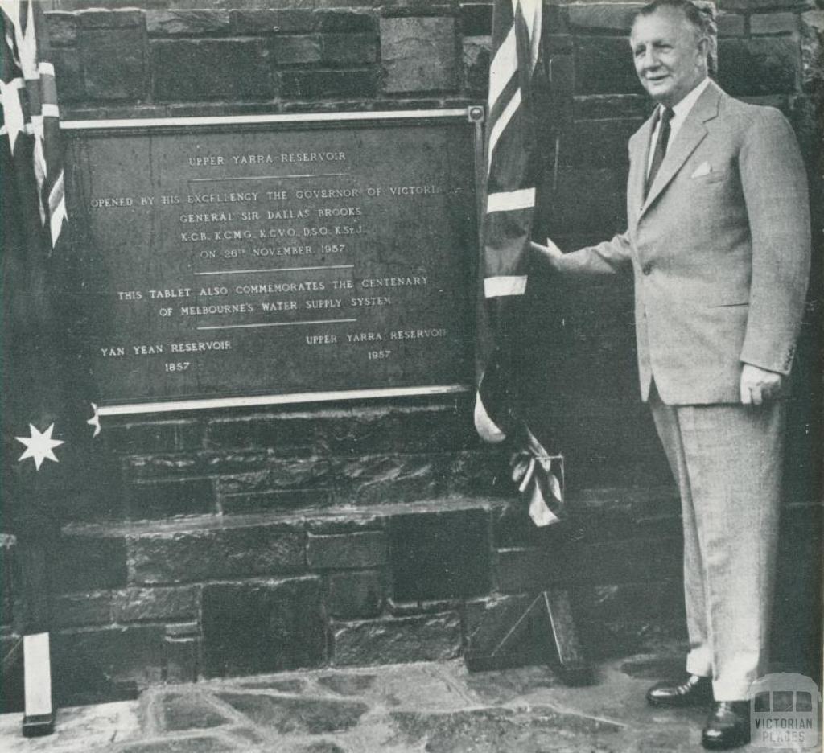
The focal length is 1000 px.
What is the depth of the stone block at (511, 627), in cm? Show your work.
Edge pixels: (463, 654), (548, 614)
Physical size ≈ 37.0 cm
Size in pixels = sqrt((548 - 463)^2 + (654 - 614)^2) = 94 px
Distance from the camera = focal length * physical size / size in pixels = 1000 * 37.0 / 94 = 393.6 cm
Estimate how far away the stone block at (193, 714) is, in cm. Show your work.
Edge pixels: (155, 722), (229, 718)
Physical size ≈ 26.3 cm
Size in pixels = sqrt((229 - 155)^2 + (722 - 718)^2) = 74 px
Distance from the camera = focal length * physical size / size in pixels = 1000 * 26.3 / 74 = 355.4 cm
